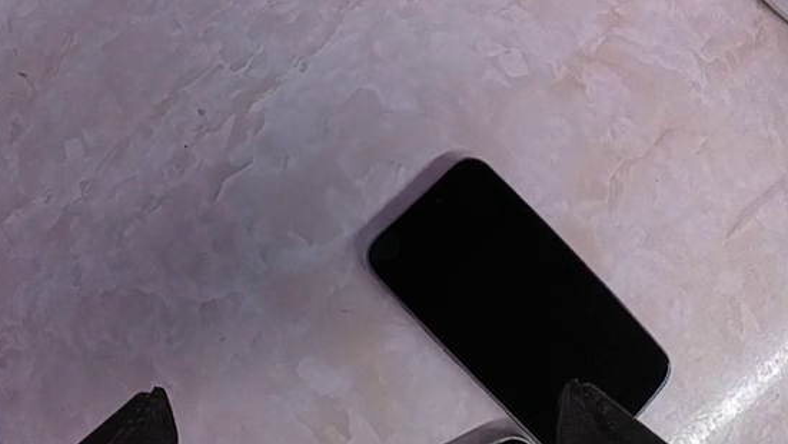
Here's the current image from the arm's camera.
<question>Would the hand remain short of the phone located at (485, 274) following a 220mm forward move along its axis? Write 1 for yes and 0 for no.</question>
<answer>0</answer>
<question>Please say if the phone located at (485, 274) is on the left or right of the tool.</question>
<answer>right</answer>
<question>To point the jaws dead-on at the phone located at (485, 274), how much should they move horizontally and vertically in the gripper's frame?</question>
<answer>55mm right, then 46mm down</answer>
